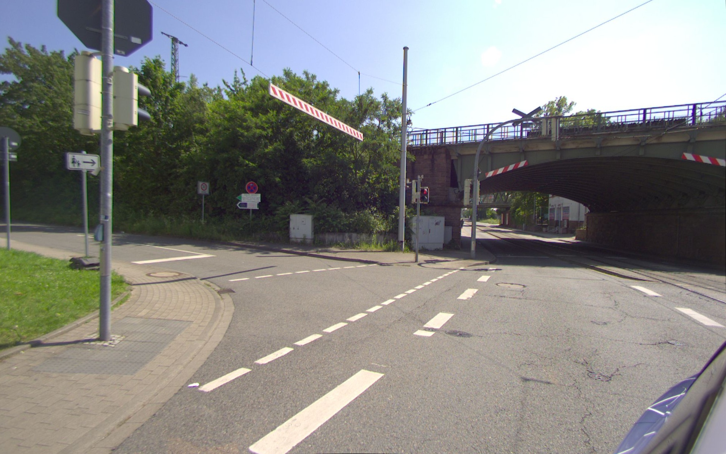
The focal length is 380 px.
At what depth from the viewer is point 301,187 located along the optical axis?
2019cm

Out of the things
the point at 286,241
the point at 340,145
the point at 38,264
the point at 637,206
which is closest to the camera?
the point at 38,264

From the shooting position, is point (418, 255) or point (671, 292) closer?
point (671, 292)

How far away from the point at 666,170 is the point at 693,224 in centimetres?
497

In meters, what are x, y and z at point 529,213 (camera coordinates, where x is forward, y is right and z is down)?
(70.32, 32.13, -1.72)

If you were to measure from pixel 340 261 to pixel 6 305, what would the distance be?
32.4 feet

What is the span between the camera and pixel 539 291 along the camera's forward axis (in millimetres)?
8602

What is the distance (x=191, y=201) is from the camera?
2219 cm

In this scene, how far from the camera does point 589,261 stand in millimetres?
15249

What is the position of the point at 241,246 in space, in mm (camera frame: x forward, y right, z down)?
(16715, -5174, 1033)

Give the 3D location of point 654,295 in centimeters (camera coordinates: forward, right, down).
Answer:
(841, 664, 157)

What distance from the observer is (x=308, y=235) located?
17.5 m

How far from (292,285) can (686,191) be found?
2586cm

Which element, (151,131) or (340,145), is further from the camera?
(151,131)

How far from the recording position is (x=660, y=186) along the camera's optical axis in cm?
2320

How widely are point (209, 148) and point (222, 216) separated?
393 cm

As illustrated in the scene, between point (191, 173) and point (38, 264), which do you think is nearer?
point (38, 264)

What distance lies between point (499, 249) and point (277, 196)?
13977 millimetres

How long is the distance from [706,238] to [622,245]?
31.2ft

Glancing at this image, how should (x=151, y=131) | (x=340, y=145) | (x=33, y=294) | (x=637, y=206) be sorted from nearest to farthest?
1. (x=33, y=294)
2. (x=340, y=145)
3. (x=151, y=131)
4. (x=637, y=206)

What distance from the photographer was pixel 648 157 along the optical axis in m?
18.7

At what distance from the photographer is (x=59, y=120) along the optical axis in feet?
91.2

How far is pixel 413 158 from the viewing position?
63.6ft
